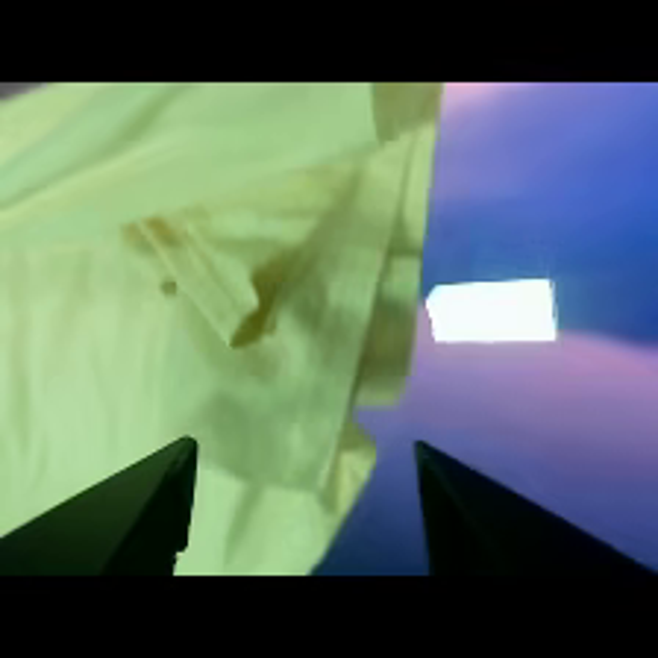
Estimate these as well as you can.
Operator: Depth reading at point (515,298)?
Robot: about 28.0 centimetres
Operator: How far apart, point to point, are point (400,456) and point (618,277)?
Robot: about 12.7 centimetres
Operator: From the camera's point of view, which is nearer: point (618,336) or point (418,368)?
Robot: point (618,336)
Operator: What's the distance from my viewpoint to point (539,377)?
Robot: about 28.5 centimetres
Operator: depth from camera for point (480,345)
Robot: about 29.4 centimetres
